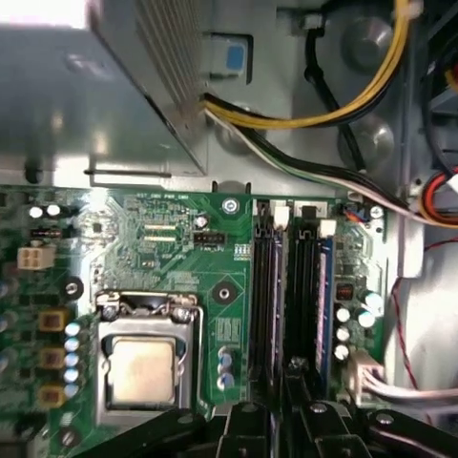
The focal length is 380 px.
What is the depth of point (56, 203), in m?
0.185
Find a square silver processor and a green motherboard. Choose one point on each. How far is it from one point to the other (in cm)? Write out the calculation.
Square silver processor: at (142, 362), depth ≈ 18.2 cm
Green motherboard: at (104, 305), depth ≈ 18.3 cm
Difference across the image ≈ 3.3 cm
Depth difference = 18.3 - 18.2 = 0.1 cm
Straight-line distance = sqrt(difference across the image^2 + depth difference^2) = sqrt(3.3^2 + 0.1^2) = 3.3 cm
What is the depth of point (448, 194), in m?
0.158
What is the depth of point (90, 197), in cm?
18.5
